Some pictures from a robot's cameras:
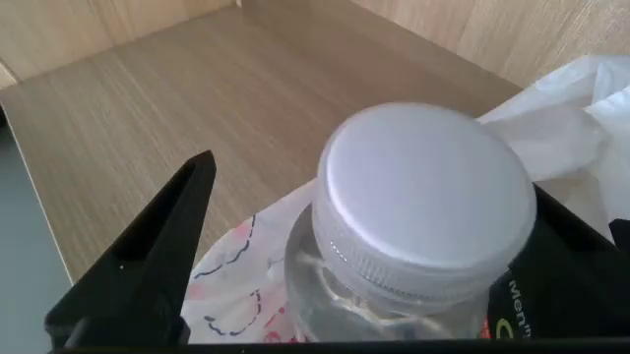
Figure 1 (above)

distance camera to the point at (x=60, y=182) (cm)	26.2
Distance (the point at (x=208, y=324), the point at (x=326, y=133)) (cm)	17.9
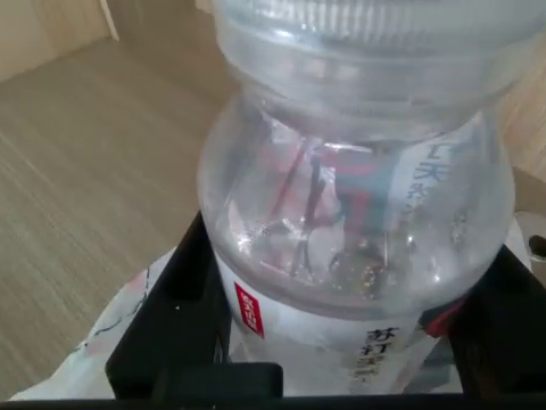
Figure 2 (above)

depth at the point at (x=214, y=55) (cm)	45.9
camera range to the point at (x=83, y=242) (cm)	30.5
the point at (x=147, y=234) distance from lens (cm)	30.9
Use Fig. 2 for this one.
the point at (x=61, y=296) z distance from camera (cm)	27.8
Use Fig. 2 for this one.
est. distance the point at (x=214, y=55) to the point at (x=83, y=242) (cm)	27.9
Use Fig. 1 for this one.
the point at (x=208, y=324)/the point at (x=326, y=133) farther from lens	point at (x=326, y=133)
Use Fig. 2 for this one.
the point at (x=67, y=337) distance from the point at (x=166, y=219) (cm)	11.1
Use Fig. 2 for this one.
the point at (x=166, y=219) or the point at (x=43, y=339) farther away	point at (x=166, y=219)
